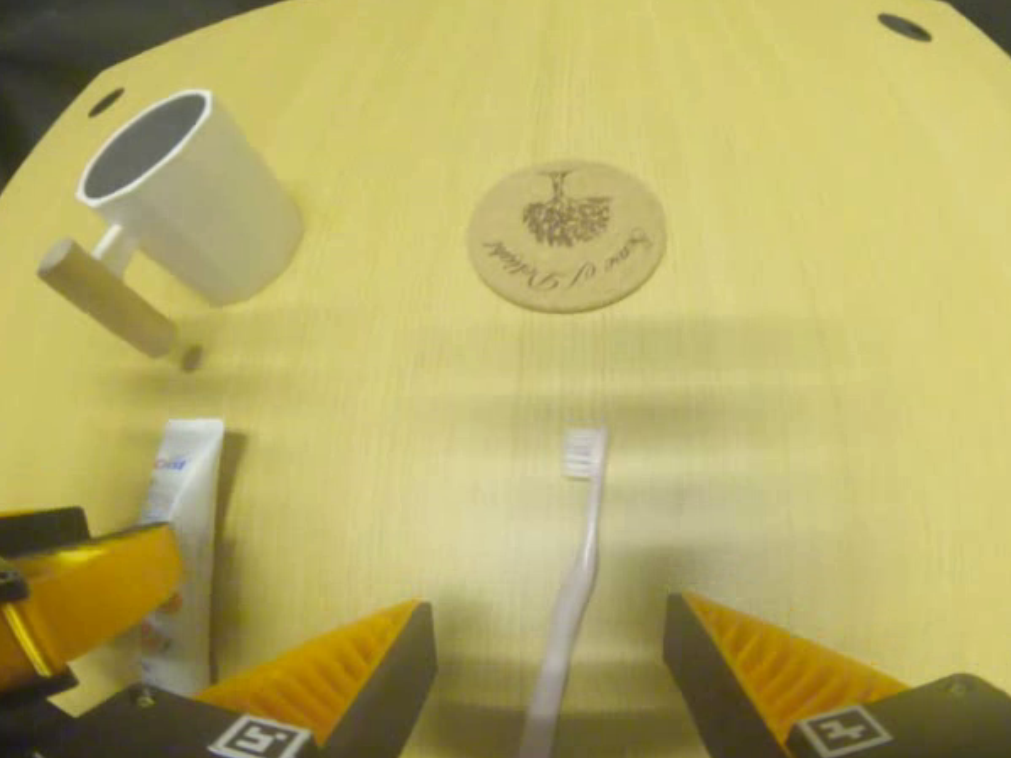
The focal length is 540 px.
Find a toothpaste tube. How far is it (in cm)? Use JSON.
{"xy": [183, 478], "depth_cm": 17.3}
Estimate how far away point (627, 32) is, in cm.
30.3
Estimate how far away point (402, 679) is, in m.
0.111
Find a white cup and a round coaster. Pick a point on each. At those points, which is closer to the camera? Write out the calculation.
White cup: pixel (183, 188), depth ≈ 15.9 cm
Round coaster: pixel (566, 238), depth ≈ 22.2 cm
Comparison: 15.9 < 22.2
Answer: white cup
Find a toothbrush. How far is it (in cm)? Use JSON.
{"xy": [588, 436], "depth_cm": 18.8}
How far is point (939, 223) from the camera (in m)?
0.213
